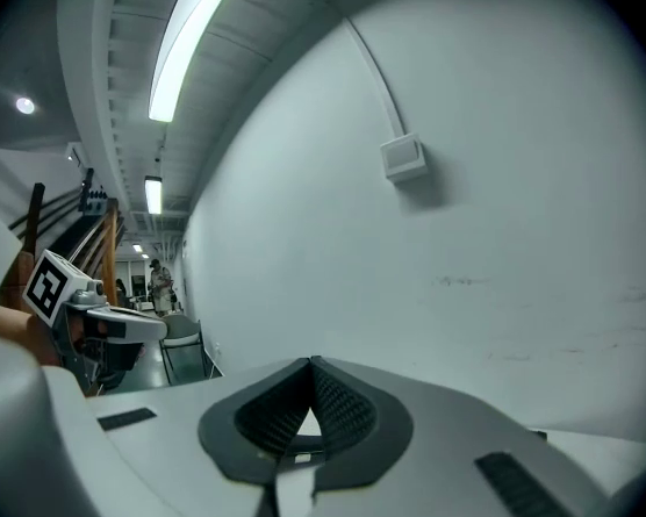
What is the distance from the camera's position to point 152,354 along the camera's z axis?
5.222 ft

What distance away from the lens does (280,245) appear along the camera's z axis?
26.19 inches

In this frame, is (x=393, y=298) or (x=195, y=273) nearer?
(x=393, y=298)

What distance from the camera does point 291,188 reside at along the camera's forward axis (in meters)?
0.63

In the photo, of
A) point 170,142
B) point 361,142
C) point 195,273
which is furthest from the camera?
point 195,273

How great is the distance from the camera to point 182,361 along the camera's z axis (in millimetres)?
1590

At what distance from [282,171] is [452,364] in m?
0.81

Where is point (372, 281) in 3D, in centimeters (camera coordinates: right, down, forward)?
(11.8, 5.4, 41.2)

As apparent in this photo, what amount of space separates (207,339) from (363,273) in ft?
6.47

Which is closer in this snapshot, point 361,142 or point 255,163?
point 361,142

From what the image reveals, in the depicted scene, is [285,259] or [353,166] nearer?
[353,166]

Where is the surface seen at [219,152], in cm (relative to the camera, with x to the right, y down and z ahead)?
(-92.4, -98.8, 132.9)

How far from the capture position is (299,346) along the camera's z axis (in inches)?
22.81

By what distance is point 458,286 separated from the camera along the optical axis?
0.949 feet

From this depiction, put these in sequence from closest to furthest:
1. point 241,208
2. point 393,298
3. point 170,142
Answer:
point 393,298, point 241,208, point 170,142

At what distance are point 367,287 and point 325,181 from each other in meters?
0.33

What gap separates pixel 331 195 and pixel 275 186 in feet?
1.04

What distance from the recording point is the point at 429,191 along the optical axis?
0.33 metres

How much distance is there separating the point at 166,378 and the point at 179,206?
2512mm

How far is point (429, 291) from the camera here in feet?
1.07

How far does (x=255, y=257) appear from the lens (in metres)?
0.80

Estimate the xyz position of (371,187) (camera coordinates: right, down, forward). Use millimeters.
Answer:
(120, -176, 420)

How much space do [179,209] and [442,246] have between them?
3317mm
